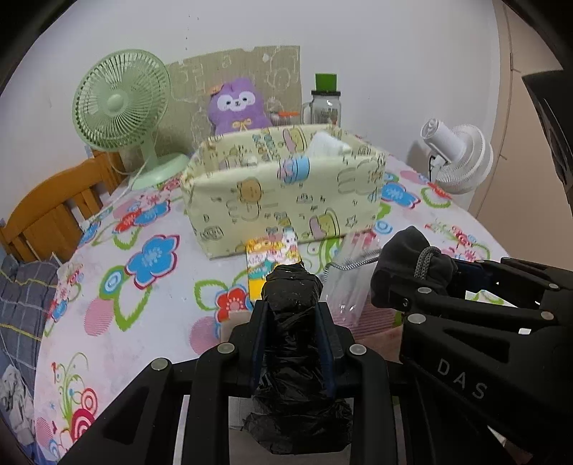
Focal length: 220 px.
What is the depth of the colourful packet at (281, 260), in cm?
19.2
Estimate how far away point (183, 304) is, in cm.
19.3
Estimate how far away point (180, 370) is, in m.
0.067
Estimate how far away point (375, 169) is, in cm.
18.8
